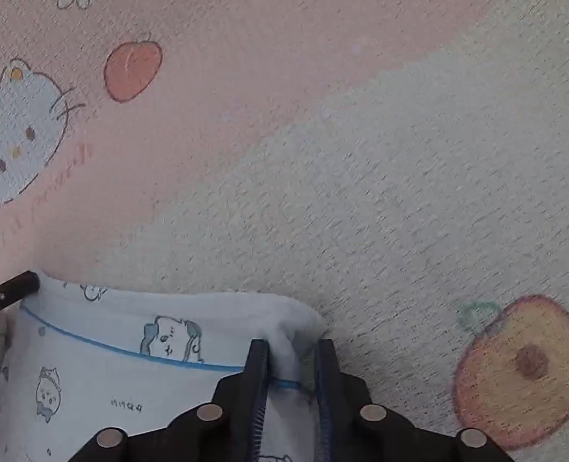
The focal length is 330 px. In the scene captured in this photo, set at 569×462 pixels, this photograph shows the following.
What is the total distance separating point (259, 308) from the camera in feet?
0.40

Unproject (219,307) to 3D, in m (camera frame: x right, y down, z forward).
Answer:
(-0.027, 0.031, 0.132)

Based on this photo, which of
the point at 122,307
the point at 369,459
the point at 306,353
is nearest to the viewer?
the point at 369,459

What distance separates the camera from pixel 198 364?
0.418ft

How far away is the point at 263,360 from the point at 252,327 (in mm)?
23

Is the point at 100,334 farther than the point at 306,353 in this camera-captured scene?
Yes

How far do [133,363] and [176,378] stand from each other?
0.03 meters

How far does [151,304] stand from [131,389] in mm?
44

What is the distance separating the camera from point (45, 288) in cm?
19.5

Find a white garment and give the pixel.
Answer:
[104, 388]

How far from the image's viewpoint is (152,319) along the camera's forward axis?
0.481ft

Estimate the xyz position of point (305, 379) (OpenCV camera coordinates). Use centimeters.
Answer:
(0.7, 5.2, 10.9)

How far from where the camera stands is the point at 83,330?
0.17 m

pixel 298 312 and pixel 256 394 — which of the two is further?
pixel 298 312

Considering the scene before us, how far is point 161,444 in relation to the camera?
5.8cm

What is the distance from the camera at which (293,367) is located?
109 mm

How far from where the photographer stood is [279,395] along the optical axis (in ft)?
0.34
